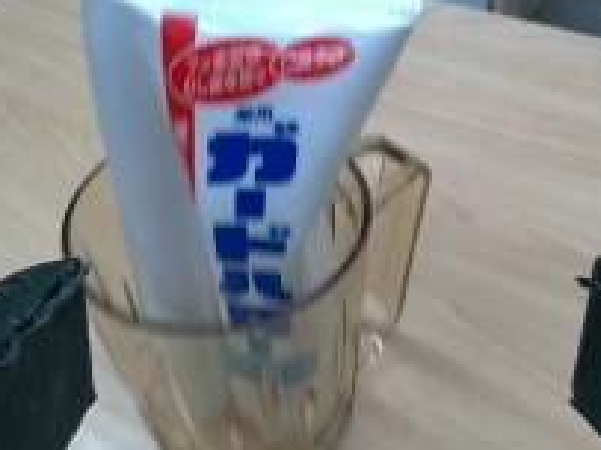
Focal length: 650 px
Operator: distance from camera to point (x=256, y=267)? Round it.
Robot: 6 in
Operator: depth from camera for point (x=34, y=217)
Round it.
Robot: 12 in
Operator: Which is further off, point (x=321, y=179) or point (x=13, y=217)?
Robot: point (x=13, y=217)
